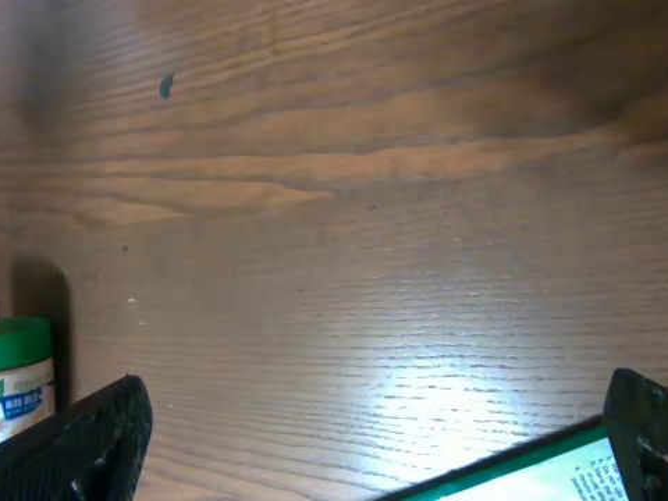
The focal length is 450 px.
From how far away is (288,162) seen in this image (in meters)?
0.257

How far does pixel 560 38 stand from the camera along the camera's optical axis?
0.627ft

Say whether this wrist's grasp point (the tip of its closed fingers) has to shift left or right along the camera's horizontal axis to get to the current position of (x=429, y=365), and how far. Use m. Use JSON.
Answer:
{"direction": "right", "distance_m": 0.041}

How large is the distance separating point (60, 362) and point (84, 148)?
0.531 ft

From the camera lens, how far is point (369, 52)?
232mm

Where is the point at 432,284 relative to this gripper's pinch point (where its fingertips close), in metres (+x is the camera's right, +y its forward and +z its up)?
(0.042, 0.129, 0.017)

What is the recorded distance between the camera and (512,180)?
0.203 m

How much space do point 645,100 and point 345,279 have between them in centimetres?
16.1

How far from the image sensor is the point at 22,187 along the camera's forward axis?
366mm

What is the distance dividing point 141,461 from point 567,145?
0.638 ft

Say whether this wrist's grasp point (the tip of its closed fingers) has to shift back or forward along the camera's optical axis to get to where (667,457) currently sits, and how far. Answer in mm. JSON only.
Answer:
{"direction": "back", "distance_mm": 22}

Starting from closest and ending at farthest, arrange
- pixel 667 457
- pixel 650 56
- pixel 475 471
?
pixel 667 457 → pixel 650 56 → pixel 475 471

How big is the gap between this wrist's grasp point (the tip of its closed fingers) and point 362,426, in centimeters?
16.2

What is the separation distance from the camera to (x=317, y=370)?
0.256 metres

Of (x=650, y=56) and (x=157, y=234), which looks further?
(x=157, y=234)

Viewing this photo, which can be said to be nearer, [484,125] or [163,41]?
[484,125]

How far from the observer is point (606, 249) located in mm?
187

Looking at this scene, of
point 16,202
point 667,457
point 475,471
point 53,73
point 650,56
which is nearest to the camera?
point 667,457

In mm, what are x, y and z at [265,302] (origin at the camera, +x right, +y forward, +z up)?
(-40, 270, -31)

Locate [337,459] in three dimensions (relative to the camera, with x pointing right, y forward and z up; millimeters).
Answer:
(2, 253, -117)

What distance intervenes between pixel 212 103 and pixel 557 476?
0.271 m

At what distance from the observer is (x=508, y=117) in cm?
20.3

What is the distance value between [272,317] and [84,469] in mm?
187

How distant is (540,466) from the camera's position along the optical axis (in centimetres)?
19.8

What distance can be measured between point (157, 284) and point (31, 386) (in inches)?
4.57

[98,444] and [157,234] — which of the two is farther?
[157,234]

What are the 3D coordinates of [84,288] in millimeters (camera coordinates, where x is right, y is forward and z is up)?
(-180, 340, -28)
